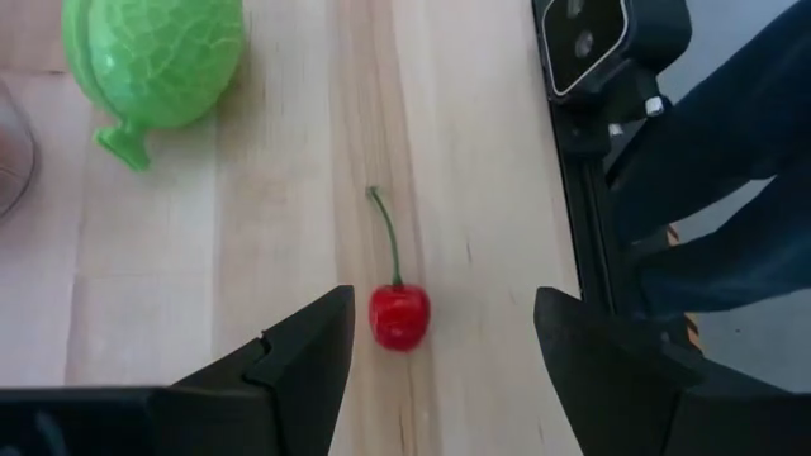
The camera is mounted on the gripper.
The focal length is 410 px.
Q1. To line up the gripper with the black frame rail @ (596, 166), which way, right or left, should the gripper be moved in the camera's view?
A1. Right.

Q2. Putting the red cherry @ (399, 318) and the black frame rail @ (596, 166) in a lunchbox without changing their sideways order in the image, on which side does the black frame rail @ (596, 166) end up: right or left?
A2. Right.

